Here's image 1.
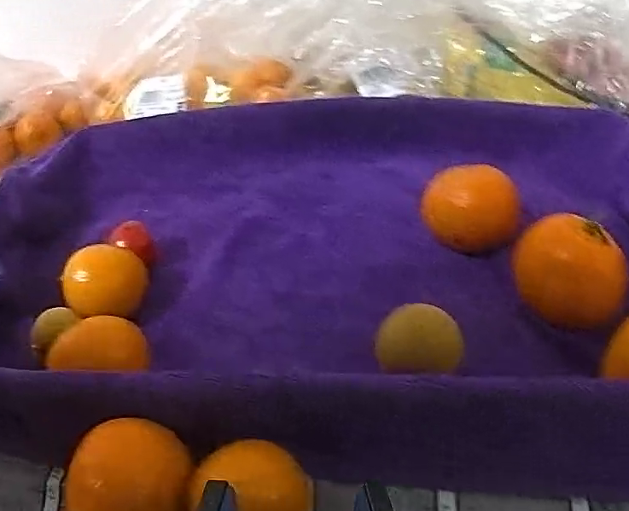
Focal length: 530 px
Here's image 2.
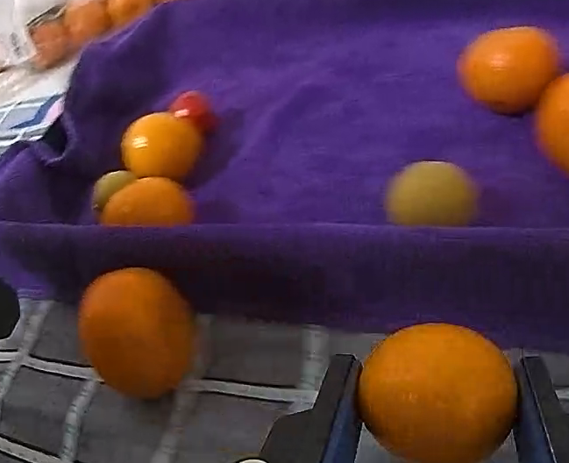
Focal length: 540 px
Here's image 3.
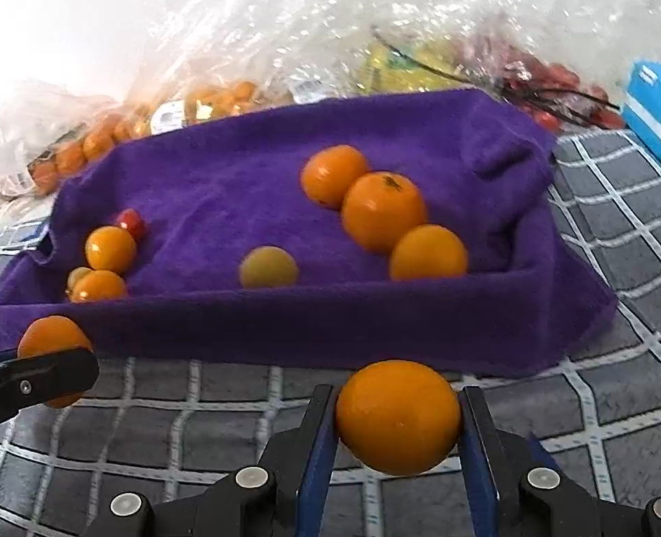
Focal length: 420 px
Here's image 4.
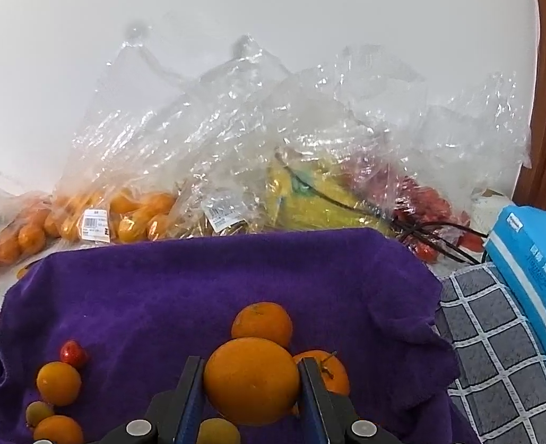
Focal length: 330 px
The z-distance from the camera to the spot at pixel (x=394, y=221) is 30.7 cm.
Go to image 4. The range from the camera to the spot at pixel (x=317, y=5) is 32.6 cm.
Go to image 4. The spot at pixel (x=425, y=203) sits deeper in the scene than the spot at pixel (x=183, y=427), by 24.5 cm.
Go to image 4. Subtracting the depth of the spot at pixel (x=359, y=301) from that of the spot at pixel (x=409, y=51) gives 10.5 cm.
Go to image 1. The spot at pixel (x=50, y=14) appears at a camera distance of 41.2 cm.
